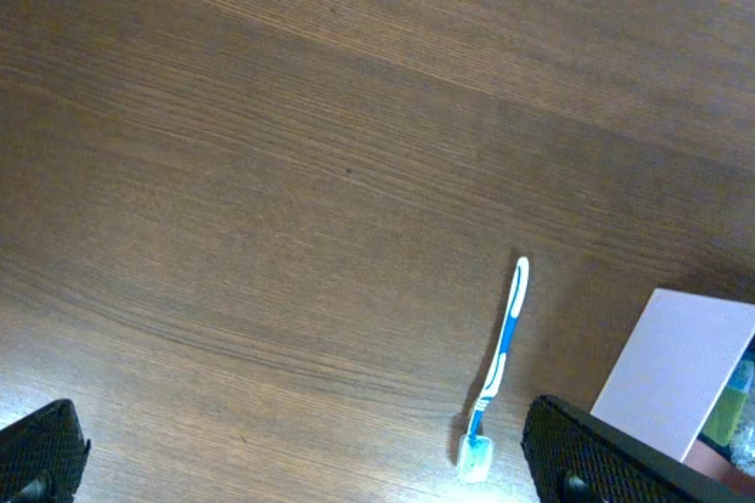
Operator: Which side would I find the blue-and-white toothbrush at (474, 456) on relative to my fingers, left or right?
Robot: right
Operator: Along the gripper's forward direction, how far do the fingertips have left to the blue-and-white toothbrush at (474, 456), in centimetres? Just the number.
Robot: 20.6
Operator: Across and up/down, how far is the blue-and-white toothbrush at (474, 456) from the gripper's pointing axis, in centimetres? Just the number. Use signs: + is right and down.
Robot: (13.9, 24.8)
